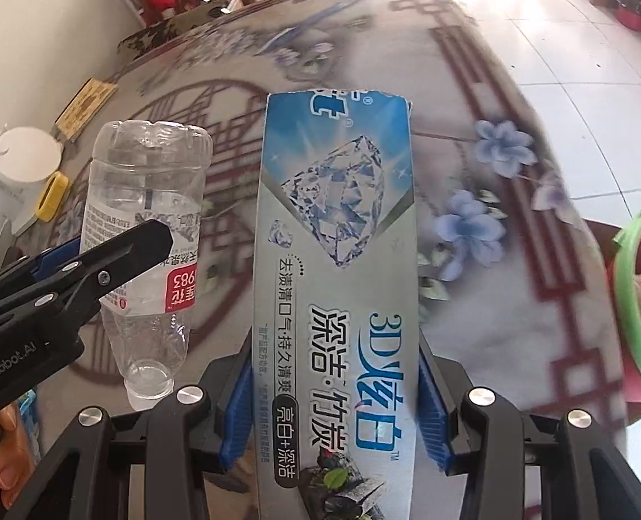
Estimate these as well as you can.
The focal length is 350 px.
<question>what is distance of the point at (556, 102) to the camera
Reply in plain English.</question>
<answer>Around 1.07 m.</answer>
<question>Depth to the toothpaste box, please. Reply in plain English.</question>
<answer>Close to 0.10 m.</answer>
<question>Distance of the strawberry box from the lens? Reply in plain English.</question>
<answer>The camera can't see the strawberry box from here.</answer>
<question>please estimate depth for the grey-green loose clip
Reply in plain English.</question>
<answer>This photo doesn't show any grey-green loose clip.</answer>
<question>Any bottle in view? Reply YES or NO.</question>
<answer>YES</answer>
